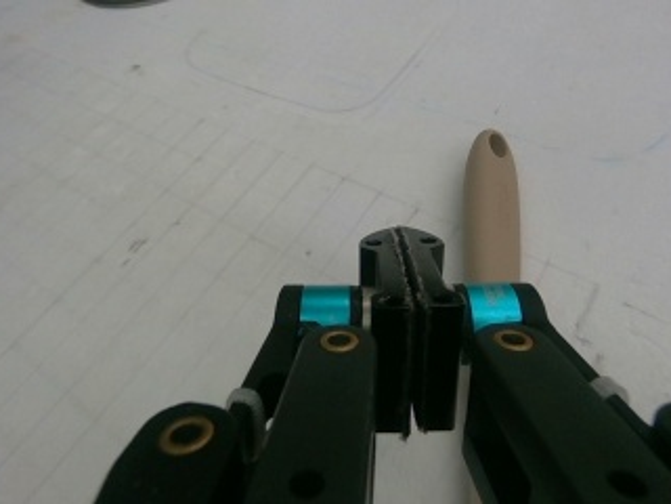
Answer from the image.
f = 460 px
Q: how far is point x=395, y=465 from point x=19, y=278 in real life
A: 0.190 meters.
Q: How much depth separates point x=623, y=347 from point x=217, y=196?
A: 0.069 meters.
Q: From the camera, how far is point x=193, y=334?
A: 0.187 meters.
Q: Next, the distance between point x=217, y=196 and point x=623, y=347.
A: 0.184 meters.
Q: For this photo, is point x=227, y=364 or point x=19, y=278 closer to the camera?
A: Point x=227, y=364.
Q: need distance point x=193, y=334 to point x=137, y=423
A: 0.037 meters.
Q: Checking: how far is point x=137, y=423 from my camera right now?
A: 0.171 meters.
